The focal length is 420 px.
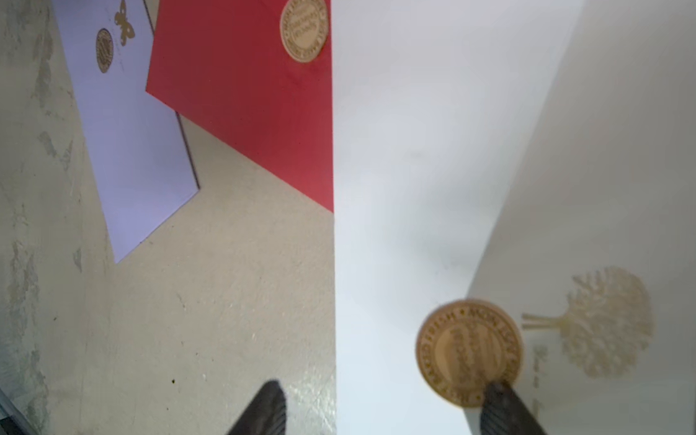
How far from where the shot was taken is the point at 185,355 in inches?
9.69

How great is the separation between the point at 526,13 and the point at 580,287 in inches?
2.75

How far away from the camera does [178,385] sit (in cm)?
25.3

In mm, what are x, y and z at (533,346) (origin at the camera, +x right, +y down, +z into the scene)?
(52, 33, 116)

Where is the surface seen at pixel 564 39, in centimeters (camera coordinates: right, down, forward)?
(5.7, -4.3, 10.1)

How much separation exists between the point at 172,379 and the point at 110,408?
97 mm

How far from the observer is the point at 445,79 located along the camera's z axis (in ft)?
0.405

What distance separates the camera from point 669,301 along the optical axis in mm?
95

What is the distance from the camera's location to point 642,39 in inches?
3.55

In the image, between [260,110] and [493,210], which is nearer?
[493,210]

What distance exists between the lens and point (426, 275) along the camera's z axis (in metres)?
0.137

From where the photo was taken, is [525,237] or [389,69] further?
[389,69]

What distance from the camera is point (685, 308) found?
9.3 centimetres

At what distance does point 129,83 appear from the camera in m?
0.254

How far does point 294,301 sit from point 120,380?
0.622ft

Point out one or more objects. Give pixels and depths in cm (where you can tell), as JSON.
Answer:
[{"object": "purple envelope", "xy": [118, 98], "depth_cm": 26.4}, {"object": "white envelope", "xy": [439, 131], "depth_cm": 12.7}, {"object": "round gold seal", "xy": [469, 352]}, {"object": "red envelope", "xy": [233, 0], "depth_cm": 18.5}]

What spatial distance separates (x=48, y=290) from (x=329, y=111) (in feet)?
1.139
